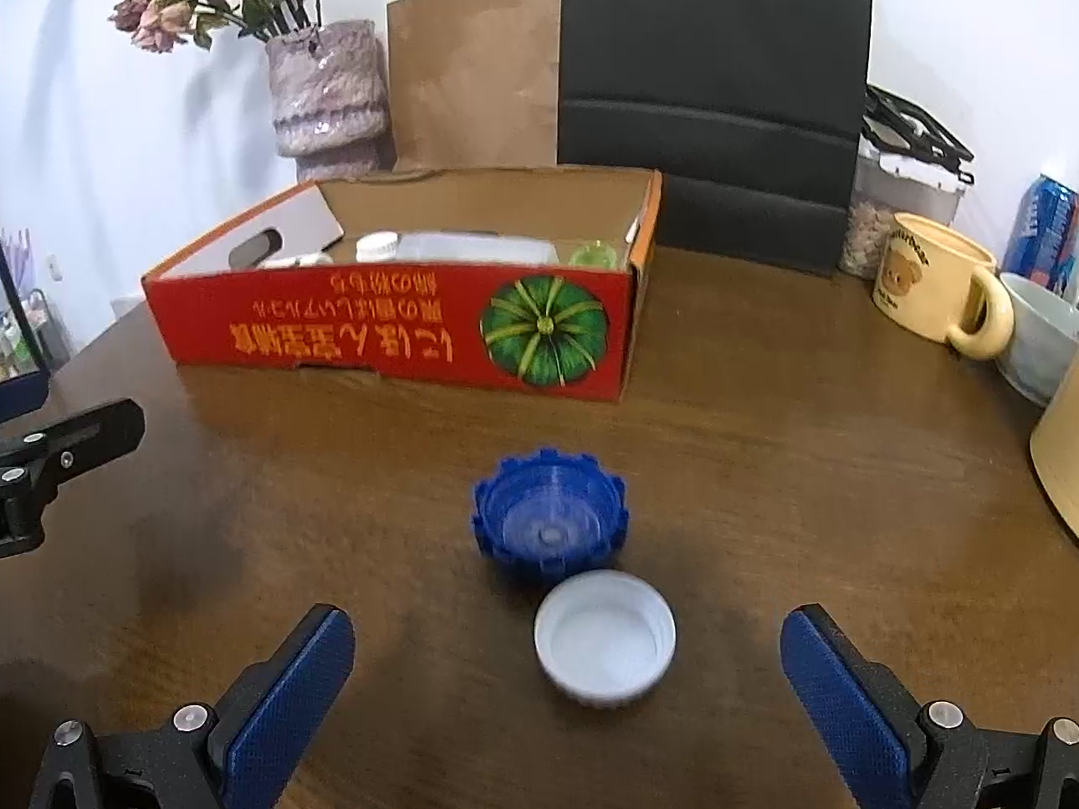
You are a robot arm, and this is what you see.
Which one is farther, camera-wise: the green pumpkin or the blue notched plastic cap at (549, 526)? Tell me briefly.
That's the green pumpkin.
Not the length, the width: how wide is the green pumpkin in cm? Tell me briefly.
6 centimeters
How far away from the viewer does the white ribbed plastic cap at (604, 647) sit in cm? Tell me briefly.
Looks like 14 centimeters.
